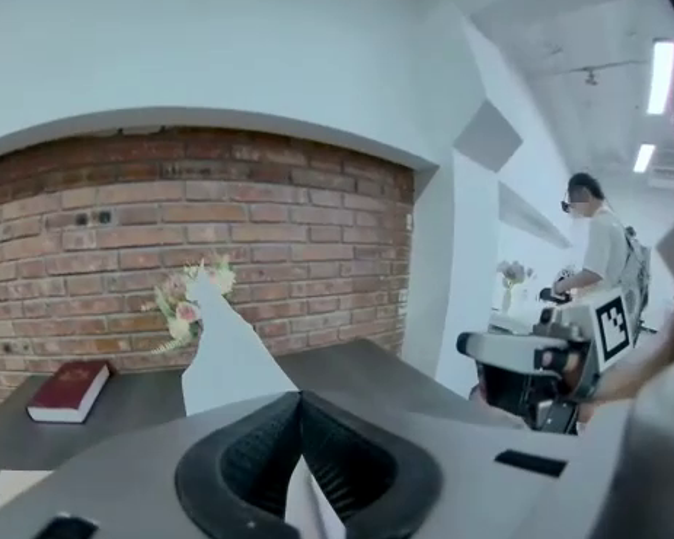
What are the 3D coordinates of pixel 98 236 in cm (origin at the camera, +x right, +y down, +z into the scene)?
(-61.5, -10.4, 37.4)

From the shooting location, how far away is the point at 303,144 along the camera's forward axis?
0.658 meters

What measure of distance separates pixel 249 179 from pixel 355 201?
0.373 meters

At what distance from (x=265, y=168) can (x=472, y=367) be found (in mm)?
1269

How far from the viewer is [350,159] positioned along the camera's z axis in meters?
0.755

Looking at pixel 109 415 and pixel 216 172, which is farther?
pixel 216 172

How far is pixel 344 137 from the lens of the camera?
2.008 feet

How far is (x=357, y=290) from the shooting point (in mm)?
822

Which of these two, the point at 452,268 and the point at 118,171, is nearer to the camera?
the point at 118,171

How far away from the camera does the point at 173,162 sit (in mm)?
467

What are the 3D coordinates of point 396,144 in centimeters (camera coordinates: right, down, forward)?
(20.2, -40.5, 67.8)

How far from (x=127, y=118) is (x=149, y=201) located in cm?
22.1

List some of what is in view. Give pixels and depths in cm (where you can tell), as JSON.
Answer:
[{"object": "brick wall", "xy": [130, 230], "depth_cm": 42.4}, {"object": "sheet", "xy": [232, 360]}]

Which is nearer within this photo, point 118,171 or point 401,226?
point 118,171

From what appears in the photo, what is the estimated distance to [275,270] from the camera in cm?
65.3

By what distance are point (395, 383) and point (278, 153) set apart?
2.441ft

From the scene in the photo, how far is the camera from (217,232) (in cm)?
55.2

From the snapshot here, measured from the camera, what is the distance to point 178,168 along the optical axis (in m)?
0.476
